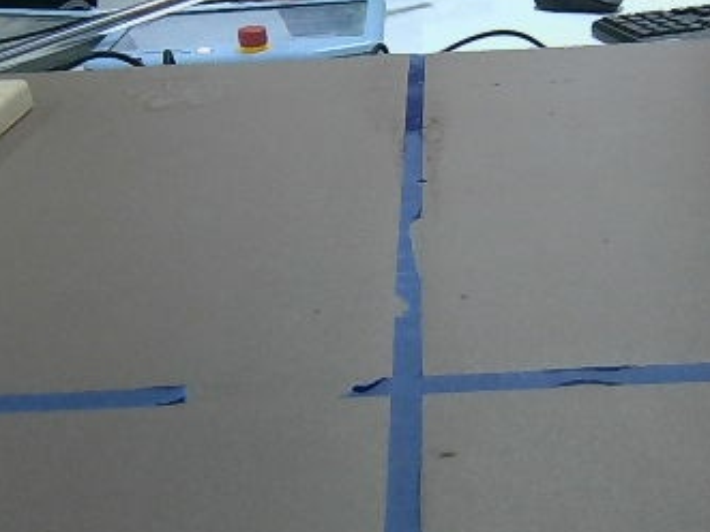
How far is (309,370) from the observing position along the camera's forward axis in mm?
333

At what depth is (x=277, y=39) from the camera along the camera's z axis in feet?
3.39

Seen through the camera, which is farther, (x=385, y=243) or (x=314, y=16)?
(x=314, y=16)

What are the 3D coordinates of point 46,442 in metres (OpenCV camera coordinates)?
(-0.094, 0.054, 0.309)

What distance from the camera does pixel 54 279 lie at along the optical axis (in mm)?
411

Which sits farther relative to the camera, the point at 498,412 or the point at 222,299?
the point at 222,299

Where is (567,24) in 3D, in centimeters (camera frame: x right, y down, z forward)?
(24.5, -27.8, 114.7)

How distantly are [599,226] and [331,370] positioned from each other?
5.91 inches

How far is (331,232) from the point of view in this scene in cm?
43.2

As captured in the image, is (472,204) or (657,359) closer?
(657,359)

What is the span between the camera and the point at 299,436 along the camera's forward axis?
0.30m

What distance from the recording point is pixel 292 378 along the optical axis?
330 millimetres

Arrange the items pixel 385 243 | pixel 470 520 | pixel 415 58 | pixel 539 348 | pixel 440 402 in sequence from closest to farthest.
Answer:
1. pixel 470 520
2. pixel 440 402
3. pixel 539 348
4. pixel 385 243
5. pixel 415 58

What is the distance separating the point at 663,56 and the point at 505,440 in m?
0.42

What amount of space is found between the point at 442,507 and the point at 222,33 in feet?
2.87

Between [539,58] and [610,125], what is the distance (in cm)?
13.6

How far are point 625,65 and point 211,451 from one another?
430mm

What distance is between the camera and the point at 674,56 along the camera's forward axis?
0.64 metres

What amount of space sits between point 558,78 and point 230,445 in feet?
1.28

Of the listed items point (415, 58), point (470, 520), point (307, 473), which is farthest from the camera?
point (415, 58)

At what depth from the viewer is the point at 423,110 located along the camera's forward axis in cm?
57.3

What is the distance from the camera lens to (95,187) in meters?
0.50

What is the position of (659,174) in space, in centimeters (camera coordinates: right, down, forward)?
(14.4, -4.3, 46.4)
